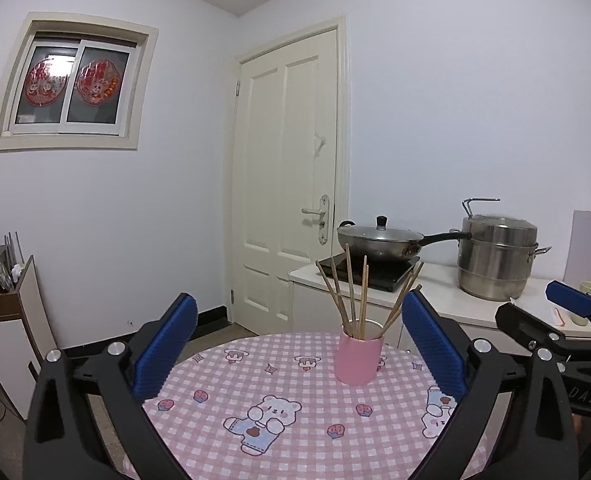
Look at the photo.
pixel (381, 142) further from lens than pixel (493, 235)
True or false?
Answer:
true
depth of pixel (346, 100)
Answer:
around 1.134 m
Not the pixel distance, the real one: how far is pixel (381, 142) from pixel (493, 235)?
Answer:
around 0.690 m
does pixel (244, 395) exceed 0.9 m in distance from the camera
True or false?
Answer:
false
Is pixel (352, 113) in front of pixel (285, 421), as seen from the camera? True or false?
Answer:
false
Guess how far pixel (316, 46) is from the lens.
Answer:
around 1.190 m
